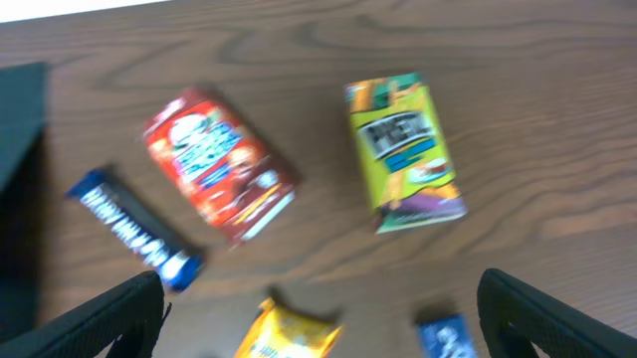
(1) Which side of the frame should the arm head for if it wants to touch the blue Cadbury Dairy Milk bar located at (146, 237): right or left?
Solution: left
(2) If this photo were rotated 180 degrees, which would then sit nearer the bottom edge, the small blue packet located at (443, 333) or the blue Cadbury Dairy Milk bar located at (146, 237)?
Solution: the blue Cadbury Dairy Milk bar
(3) With the camera looking straight north, which compass direction, west or east, leads from the yellow packet located at (286, 334) toward the small blue packet located at (443, 333)?
Solution: east
(4) Starting at the yellow packet located at (286, 334) in the picture, which direction, right or left, leads horizontally to the blue Cadbury Dairy Milk bar located at (146, 237)?
Solution: left
(5) Counting everything to the gripper's right as seen by the camera, is the small blue packet located at (443, 333) one of the things counted?
Solution: yes
